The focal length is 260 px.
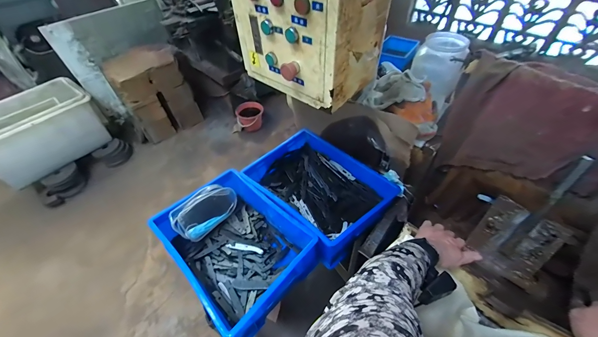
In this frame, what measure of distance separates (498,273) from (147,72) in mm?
2167

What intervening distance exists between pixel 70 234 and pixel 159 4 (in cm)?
181.9

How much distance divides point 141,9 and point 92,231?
1.633m

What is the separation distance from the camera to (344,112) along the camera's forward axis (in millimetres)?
810

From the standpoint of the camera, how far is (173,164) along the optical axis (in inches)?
78.70

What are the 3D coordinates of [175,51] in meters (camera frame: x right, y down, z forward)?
(-0.979, -0.930, 2.058)

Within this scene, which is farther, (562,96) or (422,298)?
(562,96)

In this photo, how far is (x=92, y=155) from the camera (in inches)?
73.38

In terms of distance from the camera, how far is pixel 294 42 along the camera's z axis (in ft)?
1.745

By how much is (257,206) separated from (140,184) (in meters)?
1.494

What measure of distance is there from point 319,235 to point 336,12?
0.497m

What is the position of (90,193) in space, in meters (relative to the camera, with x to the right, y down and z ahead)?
(-1.498, 0.181, 1.858)

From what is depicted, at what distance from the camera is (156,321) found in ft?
4.096

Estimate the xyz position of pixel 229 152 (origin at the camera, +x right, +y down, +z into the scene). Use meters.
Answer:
(-0.580, -0.137, 2.169)

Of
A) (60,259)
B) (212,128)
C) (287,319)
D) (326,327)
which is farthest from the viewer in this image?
(212,128)

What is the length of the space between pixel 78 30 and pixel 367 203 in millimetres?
2253

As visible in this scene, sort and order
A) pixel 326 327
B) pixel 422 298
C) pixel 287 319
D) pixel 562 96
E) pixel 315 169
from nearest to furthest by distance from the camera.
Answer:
pixel 326 327 < pixel 422 298 < pixel 562 96 < pixel 315 169 < pixel 287 319

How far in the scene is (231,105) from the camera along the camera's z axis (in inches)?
86.30

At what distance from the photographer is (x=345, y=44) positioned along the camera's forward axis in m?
0.499

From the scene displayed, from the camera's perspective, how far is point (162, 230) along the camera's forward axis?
727mm

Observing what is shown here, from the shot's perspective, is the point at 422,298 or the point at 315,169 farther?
the point at 315,169

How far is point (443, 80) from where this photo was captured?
860 mm

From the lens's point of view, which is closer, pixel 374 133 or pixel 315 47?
pixel 315 47
